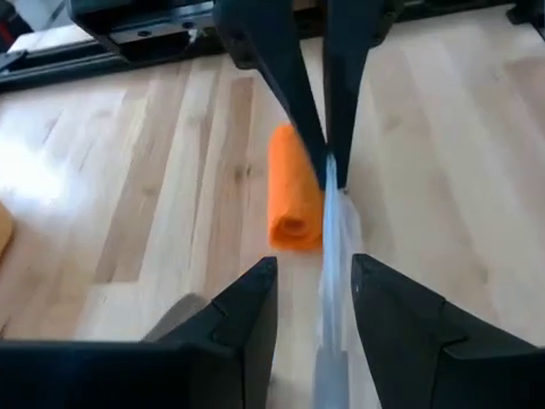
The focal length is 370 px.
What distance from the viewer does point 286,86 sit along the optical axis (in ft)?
0.47

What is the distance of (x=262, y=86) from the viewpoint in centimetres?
43.2

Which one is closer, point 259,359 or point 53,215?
point 259,359

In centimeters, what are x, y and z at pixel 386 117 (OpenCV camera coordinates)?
(11.3, -8.6, 36.3)

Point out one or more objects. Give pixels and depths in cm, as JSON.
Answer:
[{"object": "orange rolled bandage", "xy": [296, 188], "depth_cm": 28.0}]

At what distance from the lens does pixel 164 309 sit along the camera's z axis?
287mm

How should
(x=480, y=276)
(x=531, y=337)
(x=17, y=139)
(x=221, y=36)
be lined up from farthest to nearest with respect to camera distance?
(x=17, y=139), (x=480, y=276), (x=531, y=337), (x=221, y=36)

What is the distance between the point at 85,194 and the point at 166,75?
7.85 inches

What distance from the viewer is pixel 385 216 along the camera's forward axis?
11.71 inches

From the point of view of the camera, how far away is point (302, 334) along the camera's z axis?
0.835 ft

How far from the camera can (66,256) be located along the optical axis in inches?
13.34

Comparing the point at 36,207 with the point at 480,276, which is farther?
the point at 36,207

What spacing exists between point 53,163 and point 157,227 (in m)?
0.18

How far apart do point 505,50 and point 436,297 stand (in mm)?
420

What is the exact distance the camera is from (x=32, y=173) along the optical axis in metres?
0.42

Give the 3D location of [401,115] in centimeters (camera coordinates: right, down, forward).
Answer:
(12.7, -8.8, 36.1)

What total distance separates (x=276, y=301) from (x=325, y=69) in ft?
0.32

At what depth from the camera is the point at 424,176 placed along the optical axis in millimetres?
313
